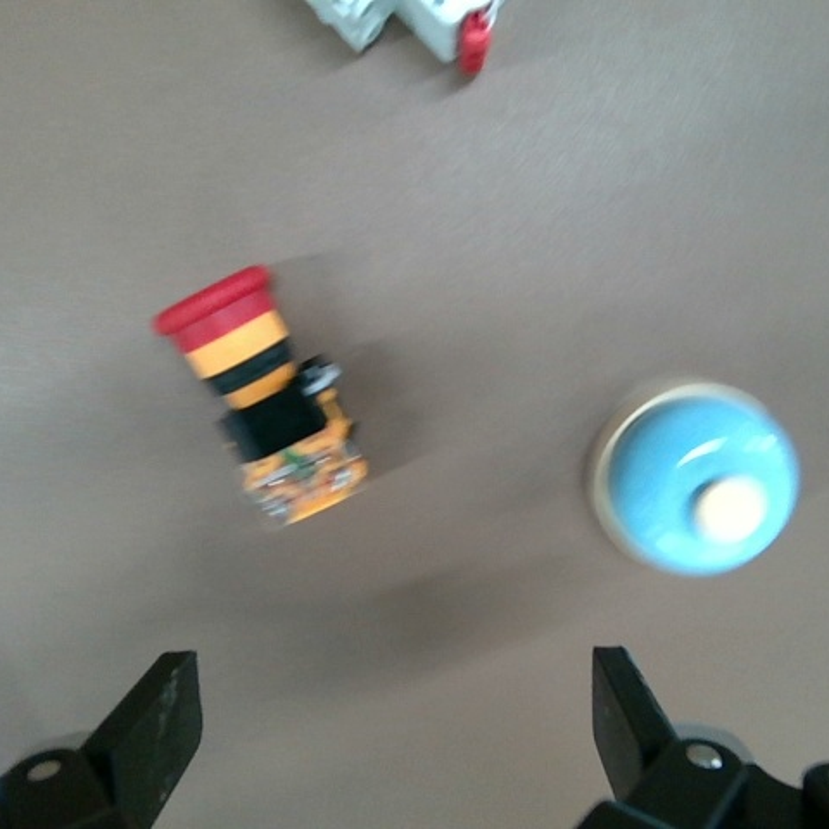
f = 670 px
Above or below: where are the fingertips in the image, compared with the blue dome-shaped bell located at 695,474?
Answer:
Below.
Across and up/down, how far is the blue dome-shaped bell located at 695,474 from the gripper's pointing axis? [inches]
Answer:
3.5 inches right, 1.5 inches up.
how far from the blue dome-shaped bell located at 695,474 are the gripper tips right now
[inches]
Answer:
4.1 inches.
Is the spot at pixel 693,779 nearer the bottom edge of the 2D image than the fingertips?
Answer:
Yes.
